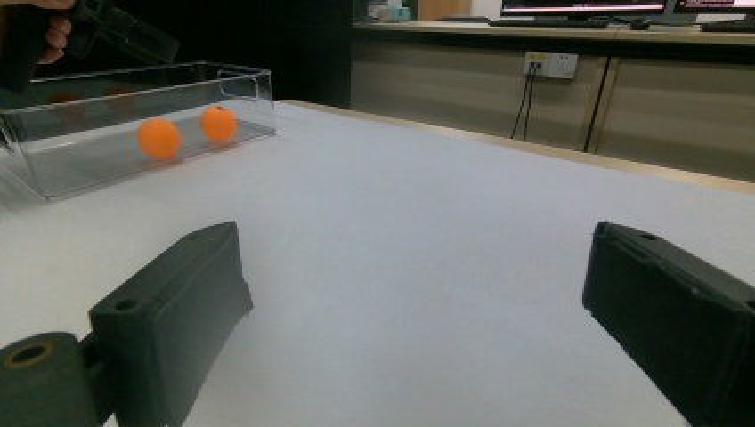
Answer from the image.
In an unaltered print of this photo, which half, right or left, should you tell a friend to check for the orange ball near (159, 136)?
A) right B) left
B) left

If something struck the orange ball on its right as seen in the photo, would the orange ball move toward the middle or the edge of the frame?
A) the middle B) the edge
B) the edge

